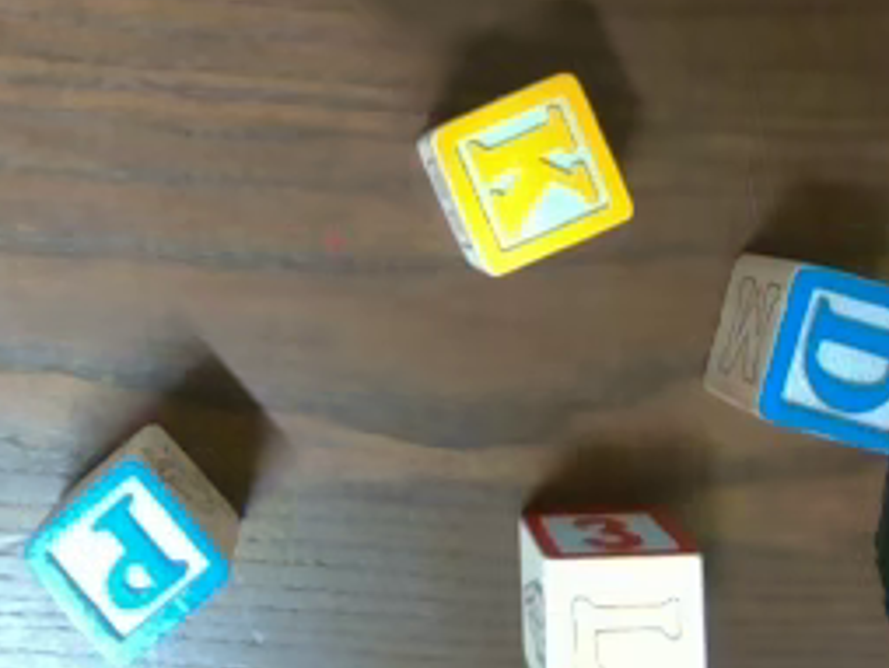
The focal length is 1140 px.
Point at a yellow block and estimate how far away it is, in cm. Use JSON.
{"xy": [519, 162], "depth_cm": 21.3}
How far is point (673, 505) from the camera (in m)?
0.243
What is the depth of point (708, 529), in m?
0.243
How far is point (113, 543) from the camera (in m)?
0.215
